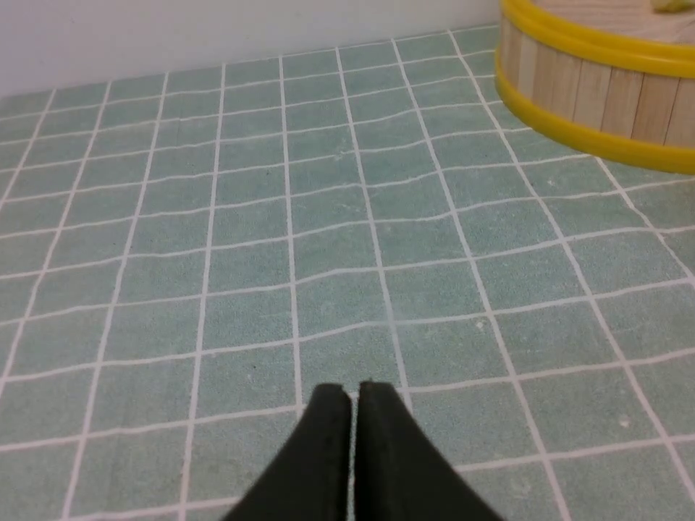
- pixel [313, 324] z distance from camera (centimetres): 31.8
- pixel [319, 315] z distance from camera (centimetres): 32.1
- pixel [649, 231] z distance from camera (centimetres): 34.3
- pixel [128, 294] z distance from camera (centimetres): 34.8
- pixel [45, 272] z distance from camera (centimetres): 36.9
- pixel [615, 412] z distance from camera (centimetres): 26.6
